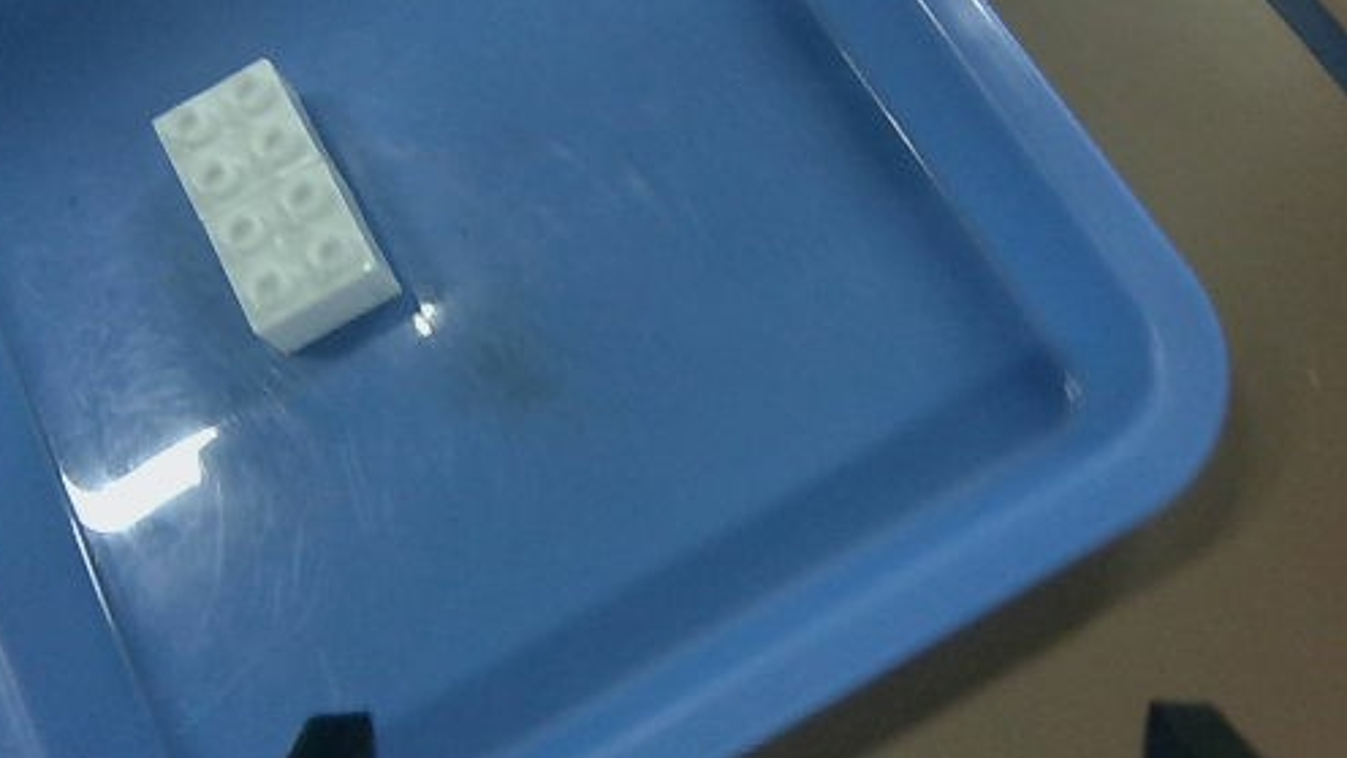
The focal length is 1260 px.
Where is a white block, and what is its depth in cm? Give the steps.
Pixel: (308, 270)
Opposite edges: (209, 90), (336, 327)
Size in pixels = sqrt((336 - 209)^2 + (327 - 90)^2) = 269 px
Physical size ≈ 6.7 cm
Depth = focal length * physical size / size in pixels = 1260 * 6.7 / 269 = 31.4 cm
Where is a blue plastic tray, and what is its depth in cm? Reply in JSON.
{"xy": [791, 343], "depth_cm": 29.3}
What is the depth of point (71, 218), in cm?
32.5
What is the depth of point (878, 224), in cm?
30.0
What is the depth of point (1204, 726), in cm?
13.6
